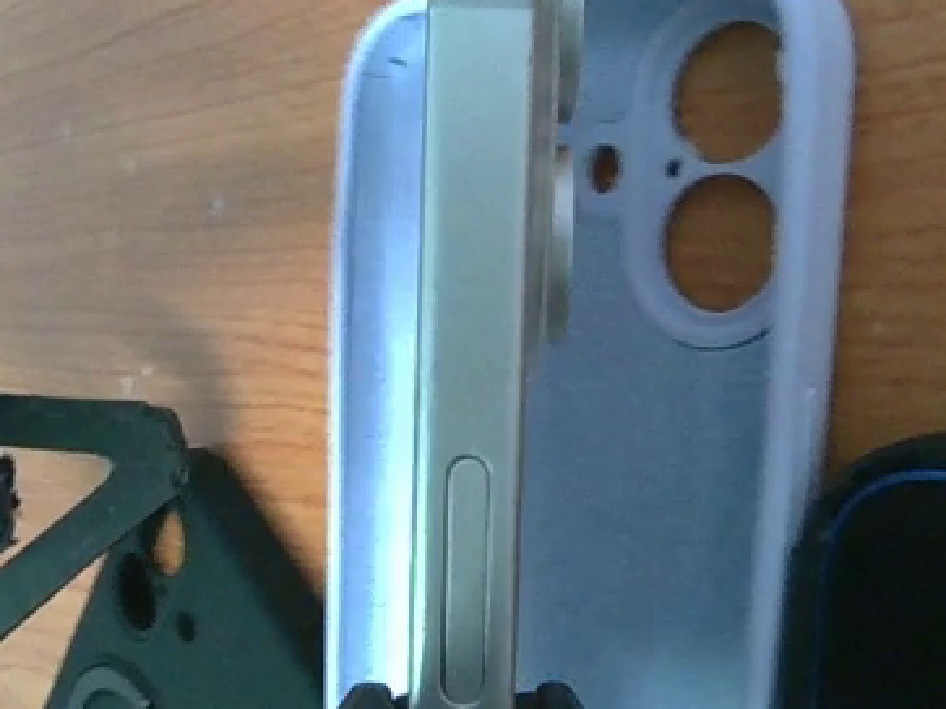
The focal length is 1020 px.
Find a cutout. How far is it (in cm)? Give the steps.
Pixel: (728, 100)
Endpoints: (727, 27), (727, 160)
Size in the image = 160 − 27 = 133 px
Actual size ≈ 1.6 cm
Distance from the camera = focal length × actual size / size in the image = 1020 × 1.6 / 133 = 12.3 cm
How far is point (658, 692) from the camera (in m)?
0.130
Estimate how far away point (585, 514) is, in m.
0.138
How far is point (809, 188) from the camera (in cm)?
10.5
